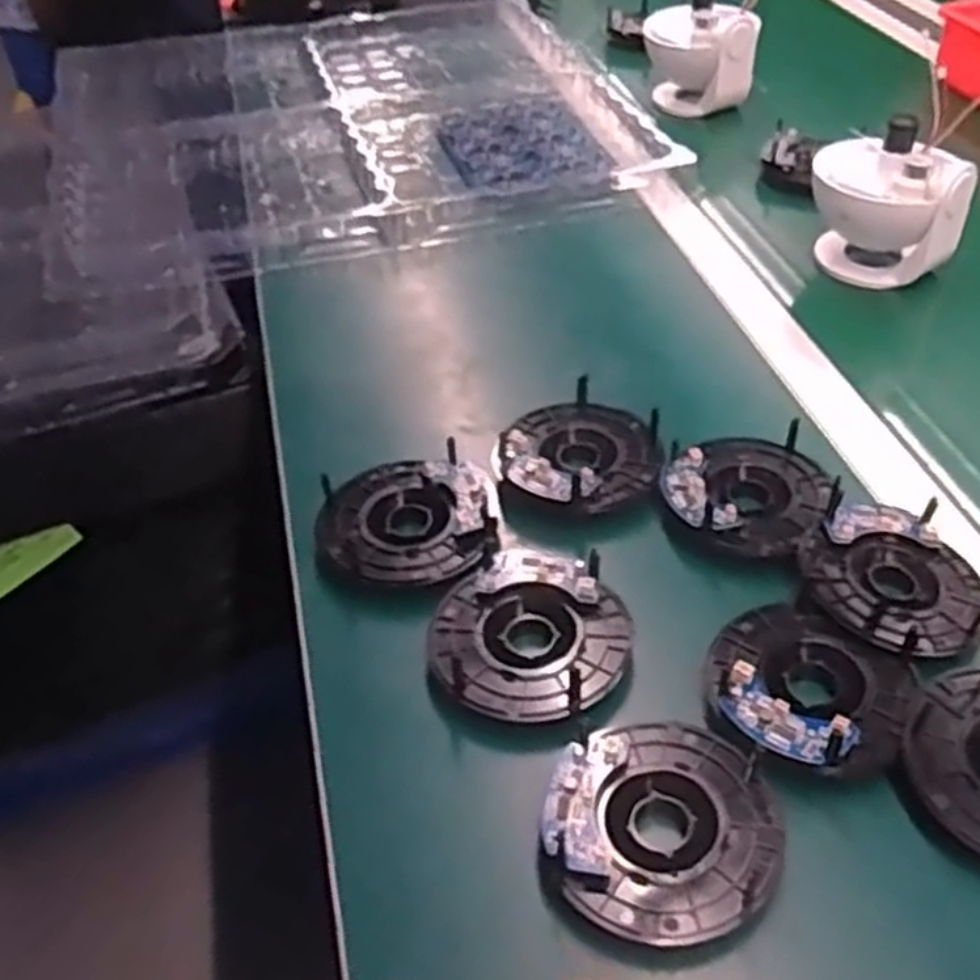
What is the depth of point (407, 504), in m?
0.54
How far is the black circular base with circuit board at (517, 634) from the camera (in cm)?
49.4
